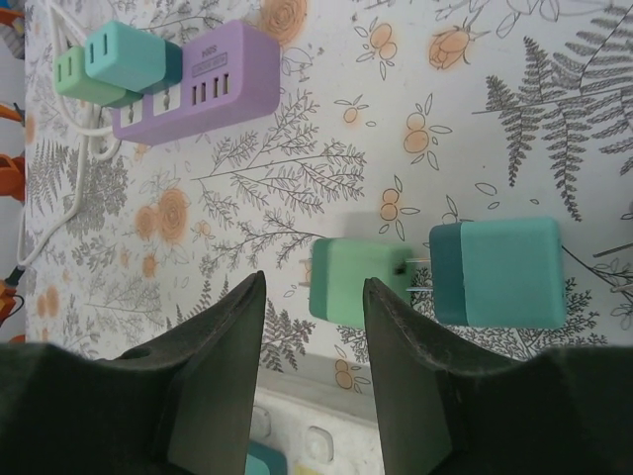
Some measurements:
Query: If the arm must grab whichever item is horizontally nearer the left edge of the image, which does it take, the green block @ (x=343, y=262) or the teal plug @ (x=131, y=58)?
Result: the teal plug
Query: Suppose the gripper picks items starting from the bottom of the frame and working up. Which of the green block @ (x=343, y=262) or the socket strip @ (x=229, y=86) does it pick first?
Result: the green block
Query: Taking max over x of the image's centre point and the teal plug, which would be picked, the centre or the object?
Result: the centre
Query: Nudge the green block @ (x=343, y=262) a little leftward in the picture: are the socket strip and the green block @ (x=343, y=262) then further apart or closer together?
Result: closer together
